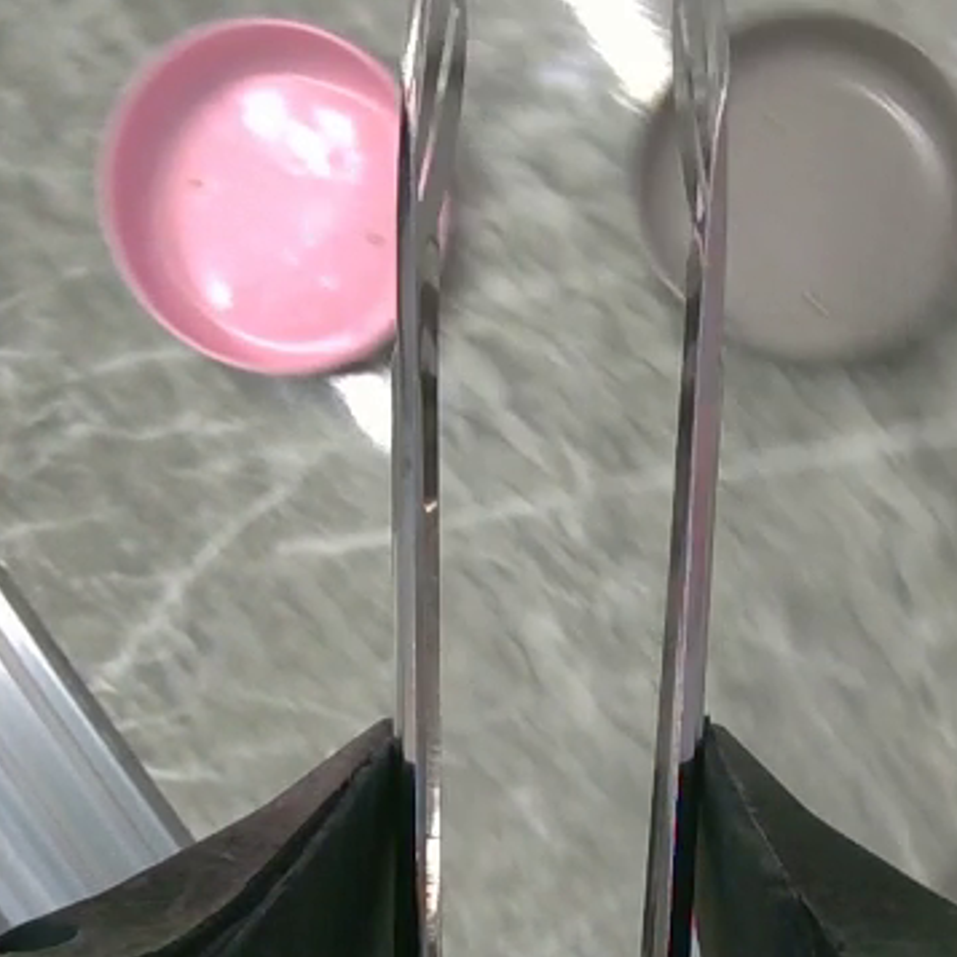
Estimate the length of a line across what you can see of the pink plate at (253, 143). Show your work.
Real span ≈ 9.7 cm
Edges: (100, 194), (395, 198)
Apparent span = √((395 − 100)² + (198 − 194)²) = 295 px
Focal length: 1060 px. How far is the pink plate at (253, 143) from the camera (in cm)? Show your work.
Depth = focal length × real span / apparent span = 1060 × 9.7 / 295 = 34.9 cm
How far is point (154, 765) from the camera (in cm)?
43.1
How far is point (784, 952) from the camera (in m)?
0.08
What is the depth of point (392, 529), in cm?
39.5
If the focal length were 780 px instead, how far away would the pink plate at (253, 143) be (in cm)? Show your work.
Depth = focal length × real span / apparent span = 780 × 9.7 / 295 = 25.6 cm
